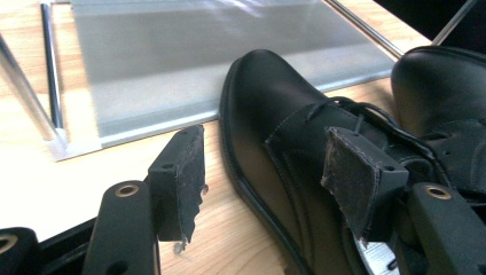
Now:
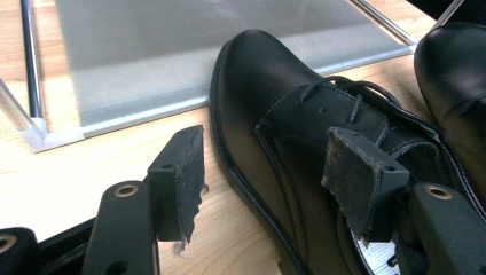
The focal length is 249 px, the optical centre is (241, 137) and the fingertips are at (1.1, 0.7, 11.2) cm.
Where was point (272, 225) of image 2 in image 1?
[279, 233]
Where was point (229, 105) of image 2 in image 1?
[239, 120]
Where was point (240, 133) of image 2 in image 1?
[250, 147]
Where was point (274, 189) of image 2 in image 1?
[283, 200]
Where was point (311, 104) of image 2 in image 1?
[317, 122]
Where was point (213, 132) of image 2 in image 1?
[223, 144]
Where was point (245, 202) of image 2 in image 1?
[253, 211]
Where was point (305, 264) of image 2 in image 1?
[311, 269]
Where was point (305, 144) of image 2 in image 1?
[312, 158]
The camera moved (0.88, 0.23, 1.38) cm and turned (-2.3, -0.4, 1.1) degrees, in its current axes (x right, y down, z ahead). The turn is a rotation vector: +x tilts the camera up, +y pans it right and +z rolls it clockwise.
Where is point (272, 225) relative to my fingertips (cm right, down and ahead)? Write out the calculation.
In image 1: (279, 233)
Lens distortion: small
Without the rotation = (279, 233) rotated by (2.3, 0.4, -1.1) degrees = (282, 221)
Shift in x = 282 - 272 = 10 px
Pixels from centre = 282 - 241 = 41 px
Depth = (focal length · move right - pixels from centre · move ahead) / shift = (249 · 0.88 - 41 · 1.38) / 10 = (219.12 - 56.58) / 10 = 162.54 / 10 = 16.3 cm
Right of the camera = (x - centre x) · depth / focal length = (272 - 241) · 16.3 / 249 = 2.0 cm
Down from the camera = (y - centre y) · depth / focal length = (225 - 137) · 16.3 / 249 = 5.8 cm
From the fingertips = (right, down, depth) - fingertips = (2.0, 5.8, 16.3) - (1.1, 0.7, 11.2) = (0.9, 5.1, 5.1) cm
Between the fingers? no
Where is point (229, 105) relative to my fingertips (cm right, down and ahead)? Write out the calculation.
In image 1: (239, 120)
Lens distortion: small
Without the rotation = (239, 120) rotated by (2.3, 0.4, -1.1) degrees = (240, 110)
Shift in x = 240 - 229 = 11 px
Pixels from centre = 240 - 241 = -1 px
Depth = (focal length · move right - pixels from centre · move ahead) / shift = (249 · 0.88 - (-1) · 1.38) / 11 = (219.12 - (-1.38)) / 11 = 220.5 / 11 = 20.0 cm
Right of the camera = (x - centre x) · depth / focal length = (229 - 241) · 20.0 / 249 = -1.0 cm
Down from the camera = (y - centre y) · depth / focal length = (105 - 137) · 20.0 / 249 = -2.6 cm
From the fingertips = (right, down, depth) - fingertips = (-1.0, -2.6, 20.0) - (1.1, 0.7, 11.2) = (-2.1, -3.3, 8.8) cm
Between the fingers? no
